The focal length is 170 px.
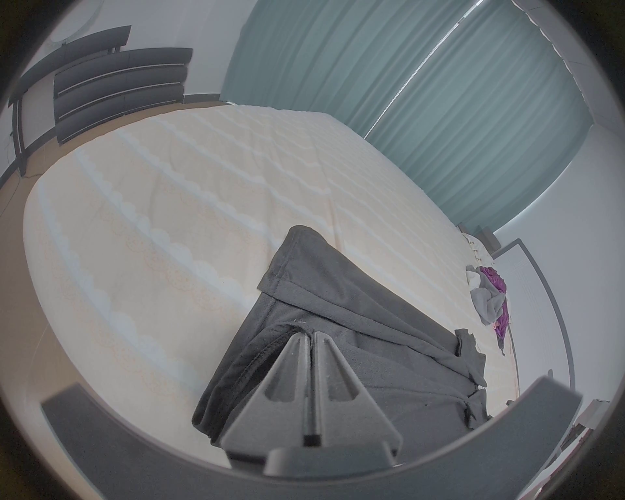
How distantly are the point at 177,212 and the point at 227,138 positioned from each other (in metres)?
0.208

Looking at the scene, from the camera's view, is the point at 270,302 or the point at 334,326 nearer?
the point at 270,302

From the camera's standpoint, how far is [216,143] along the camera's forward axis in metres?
0.242

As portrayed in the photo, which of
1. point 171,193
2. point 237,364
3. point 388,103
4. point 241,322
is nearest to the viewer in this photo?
point 237,364

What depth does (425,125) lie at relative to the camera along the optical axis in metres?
1.014

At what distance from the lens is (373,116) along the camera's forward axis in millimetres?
1108

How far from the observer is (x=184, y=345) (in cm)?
9.7

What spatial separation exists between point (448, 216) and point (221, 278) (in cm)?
201.6

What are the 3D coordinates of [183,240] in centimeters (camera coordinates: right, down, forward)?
(-12.3, -0.9, 13.7)

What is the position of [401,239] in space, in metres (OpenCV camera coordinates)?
(0.214, -0.026, 0.373)

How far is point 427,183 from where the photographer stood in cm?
129.6

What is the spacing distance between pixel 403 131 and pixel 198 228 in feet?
5.269

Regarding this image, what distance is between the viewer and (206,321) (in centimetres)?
11.5

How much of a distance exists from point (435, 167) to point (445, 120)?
0.419m

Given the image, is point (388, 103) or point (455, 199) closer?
point (388, 103)

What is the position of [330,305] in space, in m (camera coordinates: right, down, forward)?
(0.019, 0.057, 0.167)

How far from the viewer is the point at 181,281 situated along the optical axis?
11.9 cm

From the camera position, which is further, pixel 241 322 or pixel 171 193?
pixel 171 193

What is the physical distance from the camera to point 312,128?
55.6cm

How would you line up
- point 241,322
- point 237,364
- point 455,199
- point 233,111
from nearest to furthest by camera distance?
1. point 237,364
2. point 241,322
3. point 233,111
4. point 455,199

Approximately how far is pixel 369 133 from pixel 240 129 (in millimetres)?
1317

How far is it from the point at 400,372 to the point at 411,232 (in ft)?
1.227

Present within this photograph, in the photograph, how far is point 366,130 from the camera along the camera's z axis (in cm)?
119.8
